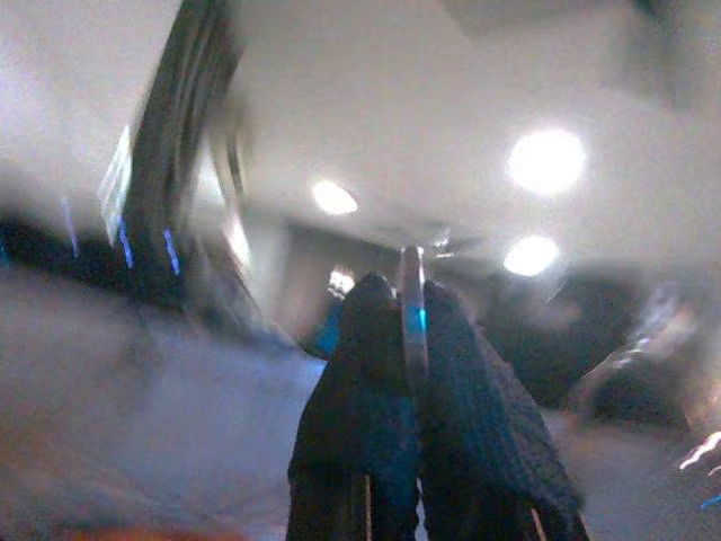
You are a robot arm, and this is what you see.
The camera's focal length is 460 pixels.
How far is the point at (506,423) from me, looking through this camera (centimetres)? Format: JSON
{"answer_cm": 6.1}
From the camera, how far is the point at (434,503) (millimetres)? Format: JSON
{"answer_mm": 62}
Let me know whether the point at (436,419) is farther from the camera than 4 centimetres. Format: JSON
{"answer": true}
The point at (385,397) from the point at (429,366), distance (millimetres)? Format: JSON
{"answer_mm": 10}
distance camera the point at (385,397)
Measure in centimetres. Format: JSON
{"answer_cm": 6.4}
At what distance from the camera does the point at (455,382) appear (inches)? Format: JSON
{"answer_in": 2.6}
